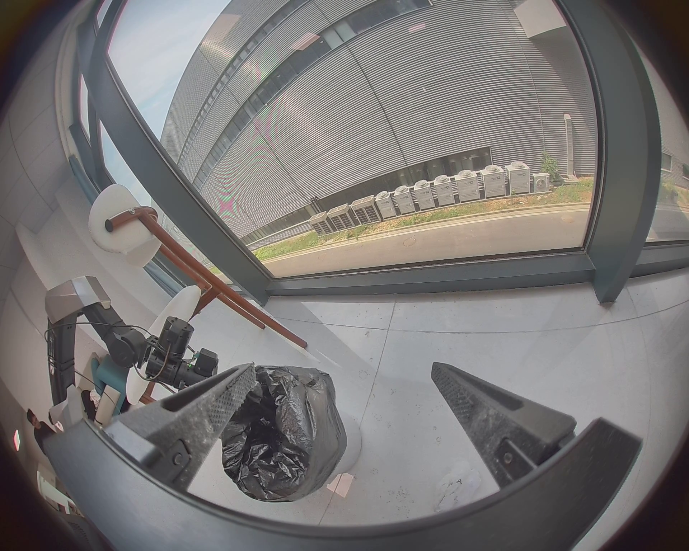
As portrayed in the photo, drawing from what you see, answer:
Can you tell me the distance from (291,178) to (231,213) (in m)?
0.446

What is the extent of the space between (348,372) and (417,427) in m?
0.252

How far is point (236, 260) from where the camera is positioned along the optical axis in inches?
37.32

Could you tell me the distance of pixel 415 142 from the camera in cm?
35.2

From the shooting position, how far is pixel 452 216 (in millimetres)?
460

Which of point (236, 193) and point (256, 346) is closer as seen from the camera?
point (236, 193)

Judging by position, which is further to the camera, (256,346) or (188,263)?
(256,346)

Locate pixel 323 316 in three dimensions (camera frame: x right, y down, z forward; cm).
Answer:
(-8.2, 16.4, 75.3)

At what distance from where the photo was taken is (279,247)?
862 millimetres

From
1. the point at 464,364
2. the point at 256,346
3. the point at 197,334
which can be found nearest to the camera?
the point at 464,364

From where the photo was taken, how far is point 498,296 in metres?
0.442

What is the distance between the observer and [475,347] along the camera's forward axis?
397mm

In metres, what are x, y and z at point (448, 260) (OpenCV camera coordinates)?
(0.346, -0.055, 0.562)

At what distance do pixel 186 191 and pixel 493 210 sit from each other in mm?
1240

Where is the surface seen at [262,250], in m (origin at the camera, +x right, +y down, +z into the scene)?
(-0.431, -0.141, 0.936)

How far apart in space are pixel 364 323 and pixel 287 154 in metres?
0.591

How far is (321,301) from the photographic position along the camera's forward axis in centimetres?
82.7

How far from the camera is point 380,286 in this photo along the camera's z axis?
660 mm

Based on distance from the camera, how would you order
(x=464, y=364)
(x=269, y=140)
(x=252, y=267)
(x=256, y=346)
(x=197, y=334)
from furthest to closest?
(x=197, y=334) > (x=252, y=267) > (x=256, y=346) > (x=269, y=140) > (x=464, y=364)

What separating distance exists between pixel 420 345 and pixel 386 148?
520mm

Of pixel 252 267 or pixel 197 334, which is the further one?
pixel 197 334

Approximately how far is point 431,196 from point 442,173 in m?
0.070

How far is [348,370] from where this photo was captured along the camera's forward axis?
21.10 inches
